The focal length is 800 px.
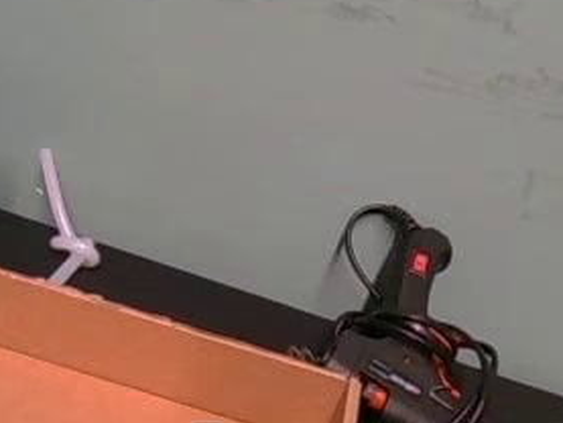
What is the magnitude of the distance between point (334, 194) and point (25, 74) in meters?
0.18

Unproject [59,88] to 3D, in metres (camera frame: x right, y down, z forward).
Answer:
(-0.116, -0.065, 0.437)

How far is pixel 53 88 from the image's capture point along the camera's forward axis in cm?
43.8

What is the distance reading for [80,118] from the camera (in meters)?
0.44

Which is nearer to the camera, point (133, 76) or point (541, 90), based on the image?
point (541, 90)

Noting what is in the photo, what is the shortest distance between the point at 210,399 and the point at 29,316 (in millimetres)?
86

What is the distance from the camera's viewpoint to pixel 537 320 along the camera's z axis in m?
0.43

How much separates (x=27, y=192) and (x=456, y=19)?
0.26 meters

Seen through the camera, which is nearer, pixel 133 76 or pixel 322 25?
pixel 322 25

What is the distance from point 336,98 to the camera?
15.85 inches

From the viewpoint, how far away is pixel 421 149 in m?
0.40

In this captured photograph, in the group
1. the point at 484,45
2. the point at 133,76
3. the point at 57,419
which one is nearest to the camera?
the point at 57,419

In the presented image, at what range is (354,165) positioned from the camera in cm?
41.5

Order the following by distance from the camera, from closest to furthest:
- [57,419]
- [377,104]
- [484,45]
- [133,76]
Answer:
1. [57,419]
2. [484,45]
3. [377,104]
4. [133,76]

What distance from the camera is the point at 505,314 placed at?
0.43m

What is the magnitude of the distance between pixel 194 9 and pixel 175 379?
180 mm

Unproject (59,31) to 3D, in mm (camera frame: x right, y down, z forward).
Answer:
(-113, -93, 424)

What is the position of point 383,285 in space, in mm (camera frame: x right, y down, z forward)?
(51, 37, 398)

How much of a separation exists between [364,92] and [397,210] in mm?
65

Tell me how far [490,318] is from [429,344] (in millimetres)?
86

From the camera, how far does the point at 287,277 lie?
1.480 feet

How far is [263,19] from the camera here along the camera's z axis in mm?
395
